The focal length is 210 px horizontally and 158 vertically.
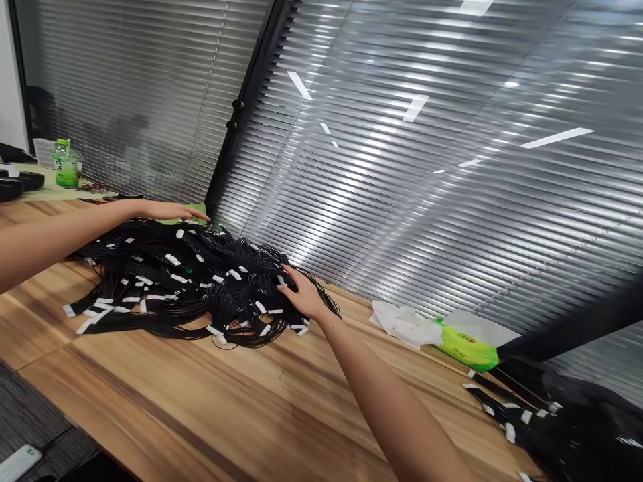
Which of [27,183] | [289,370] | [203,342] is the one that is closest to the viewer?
[203,342]

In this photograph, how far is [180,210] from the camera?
0.341 metres

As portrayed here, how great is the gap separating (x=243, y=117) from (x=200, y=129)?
171mm

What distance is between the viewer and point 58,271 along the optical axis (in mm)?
288

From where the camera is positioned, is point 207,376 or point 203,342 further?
point 203,342

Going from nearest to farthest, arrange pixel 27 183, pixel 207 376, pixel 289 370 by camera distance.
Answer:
1. pixel 207 376
2. pixel 289 370
3. pixel 27 183

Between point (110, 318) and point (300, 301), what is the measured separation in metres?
0.327

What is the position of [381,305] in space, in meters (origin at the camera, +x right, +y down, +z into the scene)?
(0.151, 0.232, 0.641)

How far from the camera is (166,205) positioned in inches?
12.37

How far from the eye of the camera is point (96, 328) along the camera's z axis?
24.4 centimetres

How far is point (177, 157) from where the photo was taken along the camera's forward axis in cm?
67.5

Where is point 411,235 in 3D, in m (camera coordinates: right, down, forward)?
(1.271, -0.118, 3.650)

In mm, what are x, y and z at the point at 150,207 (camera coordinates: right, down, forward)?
(-275, -74, 283)

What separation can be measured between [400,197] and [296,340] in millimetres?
4772

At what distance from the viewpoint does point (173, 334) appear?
0.301 meters

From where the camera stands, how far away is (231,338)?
1.158ft

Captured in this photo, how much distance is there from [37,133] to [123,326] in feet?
5.909

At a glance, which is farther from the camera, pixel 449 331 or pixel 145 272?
pixel 449 331

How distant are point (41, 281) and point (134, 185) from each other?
692 mm

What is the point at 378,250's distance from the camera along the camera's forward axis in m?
2.907

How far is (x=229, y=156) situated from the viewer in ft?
2.015

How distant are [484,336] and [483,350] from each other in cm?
4.5

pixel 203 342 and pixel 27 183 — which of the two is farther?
pixel 27 183
